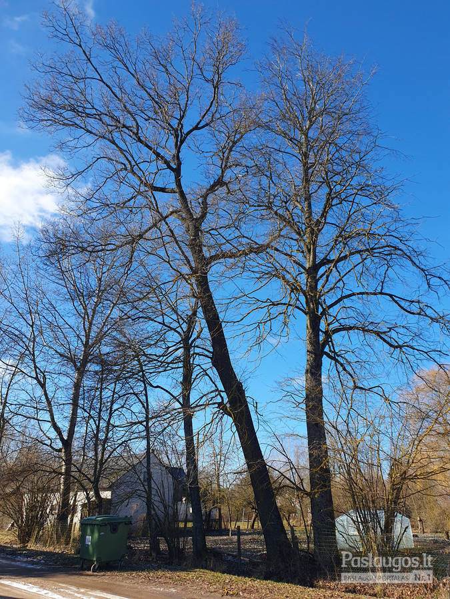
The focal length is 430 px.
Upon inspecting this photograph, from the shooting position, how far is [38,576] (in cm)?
936

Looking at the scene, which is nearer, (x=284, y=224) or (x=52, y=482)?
(x=284, y=224)

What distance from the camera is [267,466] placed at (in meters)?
9.35

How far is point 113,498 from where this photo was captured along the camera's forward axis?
21.4 m

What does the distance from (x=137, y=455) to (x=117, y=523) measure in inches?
154

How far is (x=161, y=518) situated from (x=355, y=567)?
6.82 m

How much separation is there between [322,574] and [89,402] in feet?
20.0

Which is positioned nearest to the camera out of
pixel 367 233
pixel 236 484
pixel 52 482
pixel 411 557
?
pixel 411 557

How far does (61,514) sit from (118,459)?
493 cm

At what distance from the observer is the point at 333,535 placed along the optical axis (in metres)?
8.53

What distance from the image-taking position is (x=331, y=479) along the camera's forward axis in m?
8.31

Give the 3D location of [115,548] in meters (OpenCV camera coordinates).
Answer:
(-2.72, 6.20, 10.58)

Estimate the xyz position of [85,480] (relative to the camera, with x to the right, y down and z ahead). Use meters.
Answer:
(-5.25, 6.85, 16.03)

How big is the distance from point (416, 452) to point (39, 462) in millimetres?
13668

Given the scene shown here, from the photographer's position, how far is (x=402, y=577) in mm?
7379

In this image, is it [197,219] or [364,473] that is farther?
[197,219]

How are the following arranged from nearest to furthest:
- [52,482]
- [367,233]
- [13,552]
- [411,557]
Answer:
[411,557], [367,233], [13,552], [52,482]

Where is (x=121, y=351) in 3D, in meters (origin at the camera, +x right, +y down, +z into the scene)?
(-2.15, 1.08, 8.80)

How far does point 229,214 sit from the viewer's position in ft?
31.4

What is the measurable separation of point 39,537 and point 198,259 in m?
14.2

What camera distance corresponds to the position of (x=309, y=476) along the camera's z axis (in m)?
8.86

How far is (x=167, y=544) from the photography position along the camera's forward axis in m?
12.3
